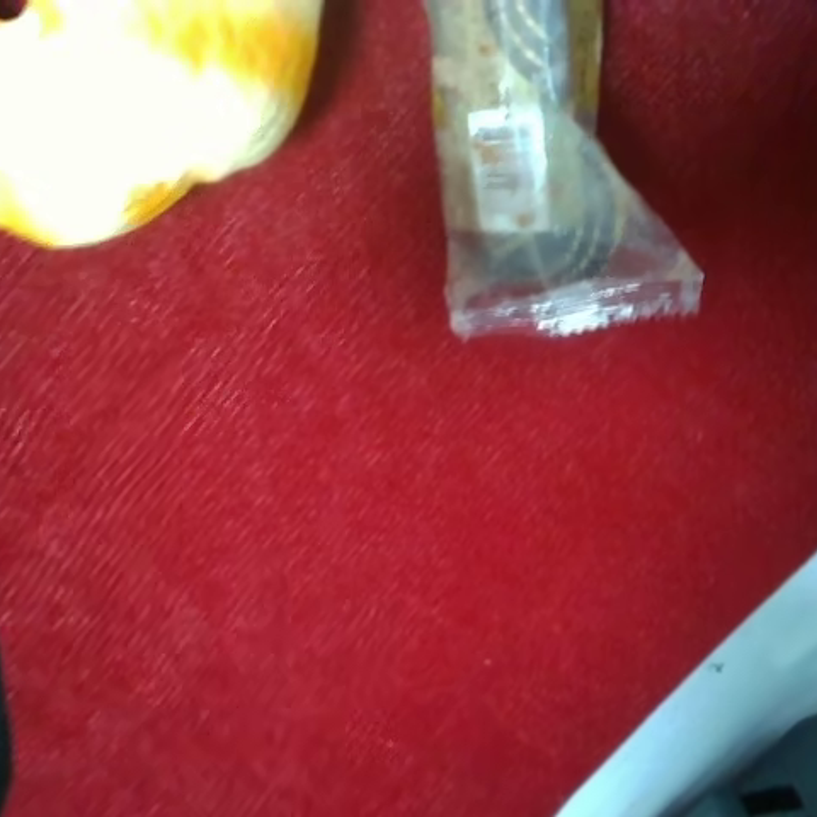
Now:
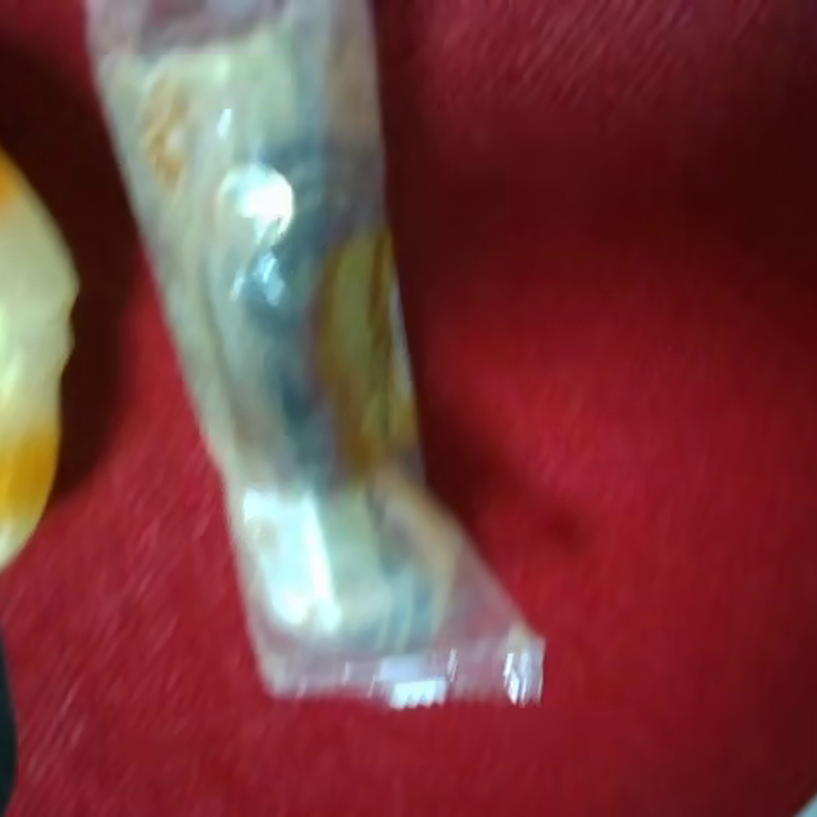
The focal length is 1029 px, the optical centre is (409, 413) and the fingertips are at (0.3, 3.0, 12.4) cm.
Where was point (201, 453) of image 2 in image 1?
[407, 110]
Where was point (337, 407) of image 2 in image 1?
[566, 30]
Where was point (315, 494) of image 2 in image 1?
[543, 96]
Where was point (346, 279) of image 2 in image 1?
out of view
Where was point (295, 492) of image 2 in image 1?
[528, 92]
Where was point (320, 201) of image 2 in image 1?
out of view
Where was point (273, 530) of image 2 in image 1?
[495, 140]
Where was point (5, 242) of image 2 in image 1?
out of view
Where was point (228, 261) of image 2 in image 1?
out of view
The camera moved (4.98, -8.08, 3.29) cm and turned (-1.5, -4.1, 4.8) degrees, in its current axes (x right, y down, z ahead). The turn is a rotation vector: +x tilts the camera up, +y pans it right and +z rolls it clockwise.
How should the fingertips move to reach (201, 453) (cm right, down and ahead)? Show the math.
Match in image 1: (407, 110)
Lens distortion: small
With the camera's turn undone = (407, 110) rotated by (1.5, 4.1, -4.8) degrees = (454, 78)
Shift in y = 78 - 453 = -375 px
Pixels from centre = 78 - 413 = -335 px
Depth = (focal length * move down - pixels from centre * move ahead) / shift = (1029 * (-8.08) - (-335) * 3.29) / (-375) = (-8314.32 - (-1102.15)) / (-375) = -7212.17 / (-375) = 19.2 cm
Right of the camera = (x - centre x) * depth / focal length = (201 - 409) * 19.2 / 1029 = -3.9 cm
Down from the camera = (y - centre y) * depth / focal length = (453 - 413) * 19.2 / 1029 = 0.7 cm
From the fingertips = (right, down, depth) - fingertips = (-3.9, 0.7, 19.2) - (0.3, 3.0, 12.4) = (-4.2, -2.3, 6.8) cm
Is that point where the fingertips would close? no
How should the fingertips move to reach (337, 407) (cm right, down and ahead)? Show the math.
Match in image 1: (566, 30)
Lens distortion: small
With the camera's turn undone = (566, 30) rotated by (1.5, 4.1, -4.8) degrees = (610, -21)
Shift in y = -21 - 407 = -428 px
Pixels from centre = -21 - 413 = -434 px
Depth = (focal length * move down - pixels from centre * move ahead) / shift = (1029 * (-8.08) - (-434) * 3.29) / (-428) = (-8314.32 - (-1427.86)) / (-428) = -6886.46 / (-428) = 16.1 cm
Right of the camera = (x - centre x) * depth / focal length = (337 - 409) * 16.1 / 1029 = -1.1 cm
Down from the camera = (y - centre y) * depth / focal length = (407 - 413) * 16.1 / 1029 = -0.1 cm
From the fingertips = (right, down, depth) - fingertips = (-1.1, -0.1, 16.1) - (0.3, 3.0, 12.4) = (-1.4, -3.1, 3.7) cm
Is that point where the fingertips would close? no
